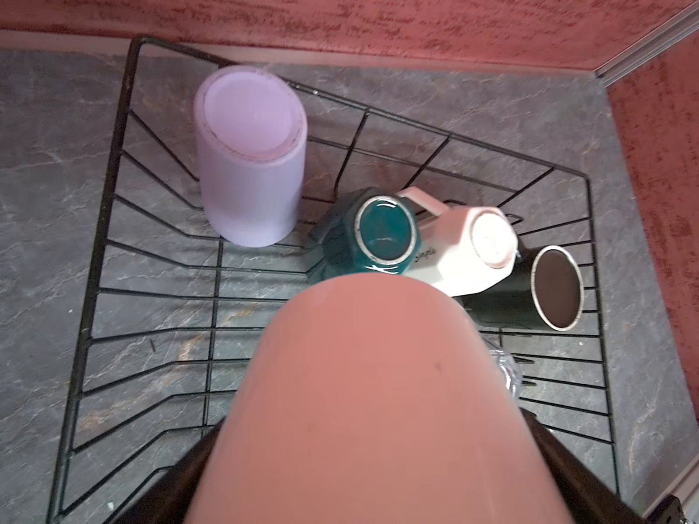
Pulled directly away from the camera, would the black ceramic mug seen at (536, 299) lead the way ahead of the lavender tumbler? yes
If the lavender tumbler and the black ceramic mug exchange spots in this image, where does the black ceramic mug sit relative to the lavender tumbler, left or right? left
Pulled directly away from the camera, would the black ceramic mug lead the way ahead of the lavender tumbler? yes
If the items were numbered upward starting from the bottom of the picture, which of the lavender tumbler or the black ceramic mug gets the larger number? the lavender tumbler
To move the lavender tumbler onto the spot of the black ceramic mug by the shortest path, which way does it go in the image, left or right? right
